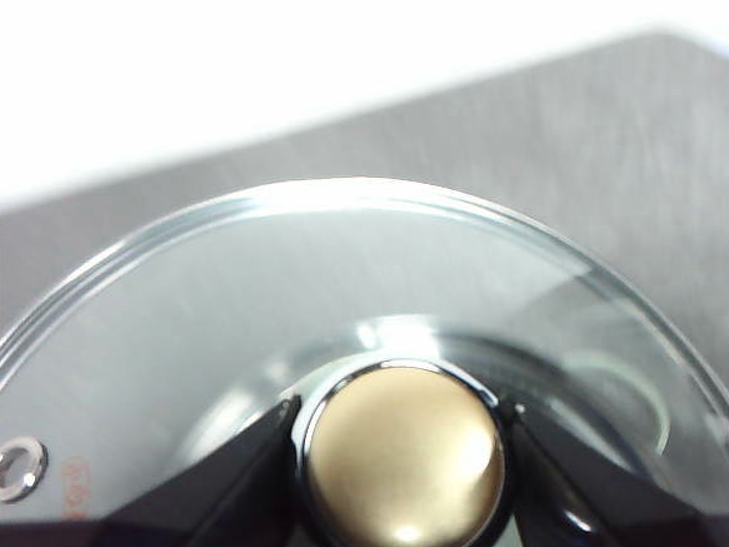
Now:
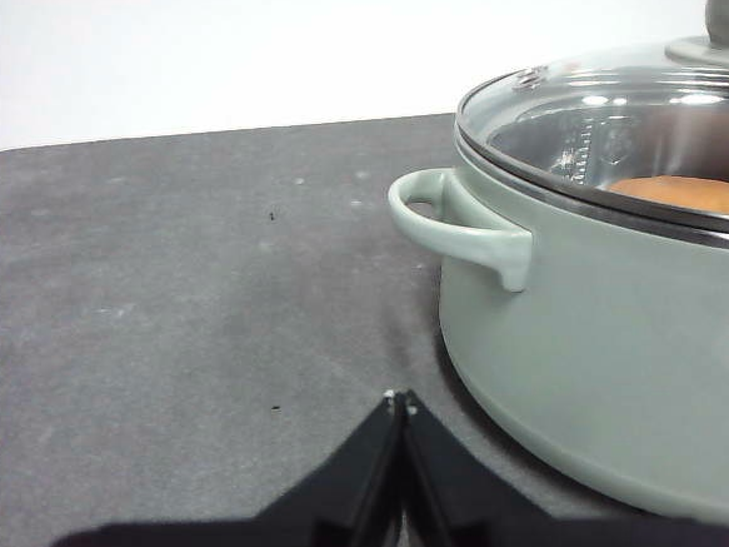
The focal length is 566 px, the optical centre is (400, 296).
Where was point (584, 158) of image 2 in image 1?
hidden
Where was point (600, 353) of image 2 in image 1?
out of view
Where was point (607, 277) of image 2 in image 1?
out of view
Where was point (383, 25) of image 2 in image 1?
[79, 91]
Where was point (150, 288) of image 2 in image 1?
out of view
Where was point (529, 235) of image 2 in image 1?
out of view
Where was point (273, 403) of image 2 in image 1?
out of view
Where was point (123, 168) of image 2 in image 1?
out of view
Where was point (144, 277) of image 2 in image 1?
out of view
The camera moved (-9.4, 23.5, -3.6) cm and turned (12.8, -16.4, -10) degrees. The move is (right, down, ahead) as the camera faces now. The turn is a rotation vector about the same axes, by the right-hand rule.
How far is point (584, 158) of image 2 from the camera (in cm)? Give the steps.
Same point in image 1: hidden, so can't triangulate
Depth ≈ 33.2 cm
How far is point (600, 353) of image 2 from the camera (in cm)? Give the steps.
Same point in image 1: out of view, so can't triangulate
Depth ≈ 19.8 cm
